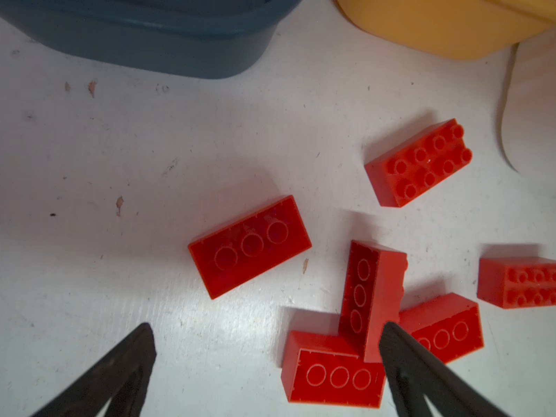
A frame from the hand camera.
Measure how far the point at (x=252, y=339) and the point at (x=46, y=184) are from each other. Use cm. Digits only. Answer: 15.1
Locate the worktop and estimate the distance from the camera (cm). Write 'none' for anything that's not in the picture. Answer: (x=76, y=181), 12.8 centimeters
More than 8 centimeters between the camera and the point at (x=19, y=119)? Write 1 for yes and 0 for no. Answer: 1
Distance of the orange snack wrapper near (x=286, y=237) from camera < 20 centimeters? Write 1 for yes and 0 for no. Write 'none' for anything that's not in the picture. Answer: none
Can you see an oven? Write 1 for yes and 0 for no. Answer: 0
